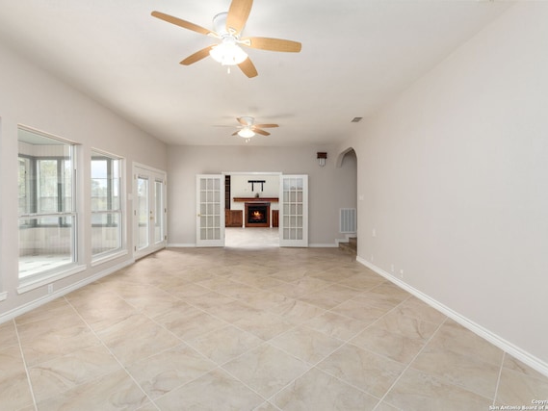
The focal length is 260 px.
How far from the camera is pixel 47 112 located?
3090 mm

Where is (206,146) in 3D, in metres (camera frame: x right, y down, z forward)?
(-1.88, -1.63, 7.21)

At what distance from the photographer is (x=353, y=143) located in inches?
231

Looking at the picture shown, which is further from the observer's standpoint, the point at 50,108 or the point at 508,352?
the point at 50,108

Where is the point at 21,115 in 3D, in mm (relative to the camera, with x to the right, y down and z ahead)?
(-2753, -976, 2751)

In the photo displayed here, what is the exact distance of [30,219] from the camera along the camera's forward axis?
3101mm

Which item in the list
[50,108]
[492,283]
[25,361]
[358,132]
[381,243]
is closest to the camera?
[25,361]

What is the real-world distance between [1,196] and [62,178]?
1076mm

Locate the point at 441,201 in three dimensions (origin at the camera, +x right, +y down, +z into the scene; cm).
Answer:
(186, -4, 300)

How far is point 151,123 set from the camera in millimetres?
5163

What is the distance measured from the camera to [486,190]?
2.42 m

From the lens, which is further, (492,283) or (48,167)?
(48,167)

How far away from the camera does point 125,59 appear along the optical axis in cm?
284

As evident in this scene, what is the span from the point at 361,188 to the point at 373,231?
39.7 inches

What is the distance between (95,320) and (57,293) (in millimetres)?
1091

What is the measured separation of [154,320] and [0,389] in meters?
1.17

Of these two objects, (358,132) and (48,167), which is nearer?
(48,167)

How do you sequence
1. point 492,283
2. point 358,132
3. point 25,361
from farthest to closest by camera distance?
1. point 358,132
2. point 492,283
3. point 25,361

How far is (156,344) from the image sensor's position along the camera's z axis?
2.21 m

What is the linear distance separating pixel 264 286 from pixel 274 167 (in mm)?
4155

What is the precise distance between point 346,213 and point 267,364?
5.86 m

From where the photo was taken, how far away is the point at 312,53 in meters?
2.81

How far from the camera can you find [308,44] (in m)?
2.65
